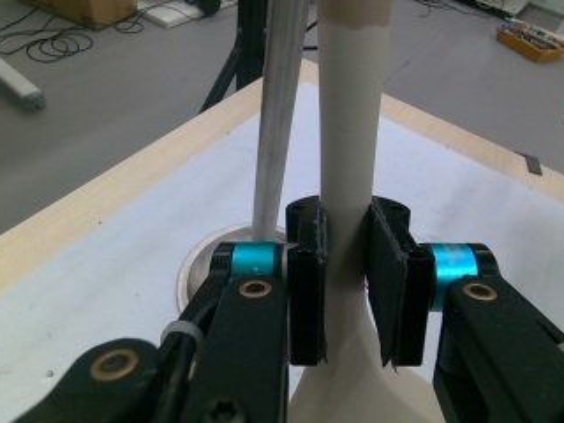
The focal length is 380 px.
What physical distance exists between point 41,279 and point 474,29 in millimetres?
3184

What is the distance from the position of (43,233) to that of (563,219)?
2.034ft

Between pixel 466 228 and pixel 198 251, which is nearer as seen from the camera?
pixel 198 251

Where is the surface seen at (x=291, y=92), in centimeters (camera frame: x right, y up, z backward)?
(0.6, 6.6, -21.3)

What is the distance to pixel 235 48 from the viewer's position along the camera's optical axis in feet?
4.333

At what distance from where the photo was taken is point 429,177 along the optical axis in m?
0.512

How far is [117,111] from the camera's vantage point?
1.518 metres

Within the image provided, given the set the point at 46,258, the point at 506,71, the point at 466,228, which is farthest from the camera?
the point at 506,71

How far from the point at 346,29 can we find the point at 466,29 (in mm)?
3192

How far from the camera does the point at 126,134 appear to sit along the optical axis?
1.435 m

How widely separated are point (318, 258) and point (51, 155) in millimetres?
1479

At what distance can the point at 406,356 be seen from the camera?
0.077 metres

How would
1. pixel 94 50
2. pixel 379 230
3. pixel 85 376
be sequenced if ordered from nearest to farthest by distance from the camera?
pixel 85 376
pixel 379 230
pixel 94 50

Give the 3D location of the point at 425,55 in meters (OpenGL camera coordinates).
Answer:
(0.882, 0.958, -2.287)

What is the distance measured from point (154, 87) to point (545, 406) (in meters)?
1.799

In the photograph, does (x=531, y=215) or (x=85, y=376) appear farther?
(x=531, y=215)

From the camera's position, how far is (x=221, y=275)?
0.080m

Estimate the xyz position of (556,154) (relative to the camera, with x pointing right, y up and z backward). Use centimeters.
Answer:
(130.7, 27.3, -173.2)

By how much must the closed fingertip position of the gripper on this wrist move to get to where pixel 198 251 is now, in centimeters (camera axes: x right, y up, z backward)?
(-10.0, -3.2, -27.4)

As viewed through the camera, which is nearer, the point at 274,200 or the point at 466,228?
the point at 274,200

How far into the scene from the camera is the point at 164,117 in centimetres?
153.0

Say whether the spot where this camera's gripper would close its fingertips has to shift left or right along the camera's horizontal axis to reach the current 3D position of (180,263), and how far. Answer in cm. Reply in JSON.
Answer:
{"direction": "left", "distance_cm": 11.5}

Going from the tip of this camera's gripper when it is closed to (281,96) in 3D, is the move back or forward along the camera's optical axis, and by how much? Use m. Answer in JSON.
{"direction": "forward", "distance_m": 0.100}

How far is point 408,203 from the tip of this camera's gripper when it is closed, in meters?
0.386

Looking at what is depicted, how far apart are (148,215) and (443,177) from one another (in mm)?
381

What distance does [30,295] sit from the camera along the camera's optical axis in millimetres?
343

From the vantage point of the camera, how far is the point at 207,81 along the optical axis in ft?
5.693
